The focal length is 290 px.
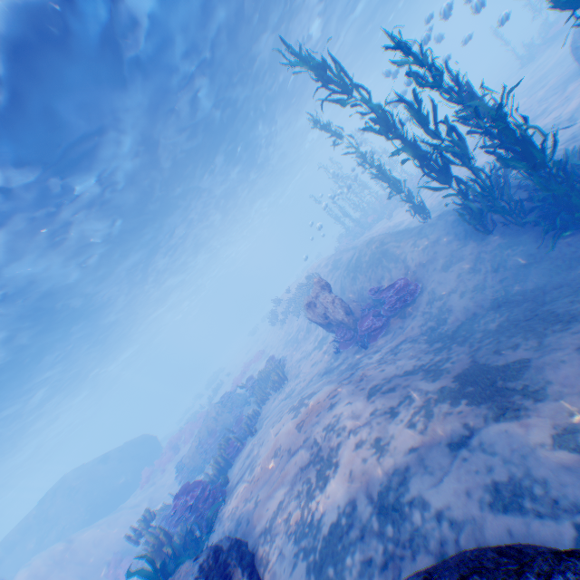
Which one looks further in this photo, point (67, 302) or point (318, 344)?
point (67, 302)

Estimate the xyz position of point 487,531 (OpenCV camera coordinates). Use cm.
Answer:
(193, 237, 284)

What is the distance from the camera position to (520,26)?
51719 mm

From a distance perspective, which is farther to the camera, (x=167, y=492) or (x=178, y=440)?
(x=178, y=440)

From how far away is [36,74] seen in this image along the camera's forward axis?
7680mm

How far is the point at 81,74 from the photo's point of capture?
28.3 ft

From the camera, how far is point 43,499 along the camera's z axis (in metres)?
25.3

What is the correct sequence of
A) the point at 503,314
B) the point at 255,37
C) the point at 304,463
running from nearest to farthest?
the point at 304,463 → the point at 503,314 → the point at 255,37

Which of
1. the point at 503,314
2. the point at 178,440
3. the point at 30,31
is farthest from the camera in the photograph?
the point at 178,440

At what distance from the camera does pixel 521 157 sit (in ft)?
20.3

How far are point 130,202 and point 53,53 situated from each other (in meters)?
8.44

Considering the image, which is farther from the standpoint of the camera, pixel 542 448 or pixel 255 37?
pixel 255 37

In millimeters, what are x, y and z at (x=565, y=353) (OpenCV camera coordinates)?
(3805, 884, 4012)

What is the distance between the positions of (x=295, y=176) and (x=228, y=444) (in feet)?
162

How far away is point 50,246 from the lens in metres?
12.9

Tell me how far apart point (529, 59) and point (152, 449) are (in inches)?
1899

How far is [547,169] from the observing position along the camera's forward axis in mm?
5953

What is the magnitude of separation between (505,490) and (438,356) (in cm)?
343

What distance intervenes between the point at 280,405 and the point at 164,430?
51.8 metres

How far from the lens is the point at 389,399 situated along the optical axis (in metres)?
5.45

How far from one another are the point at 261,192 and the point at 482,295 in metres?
36.2

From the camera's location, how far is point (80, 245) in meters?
14.6

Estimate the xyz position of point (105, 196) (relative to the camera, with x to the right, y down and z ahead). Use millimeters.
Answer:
(-8595, -4371, 13516)
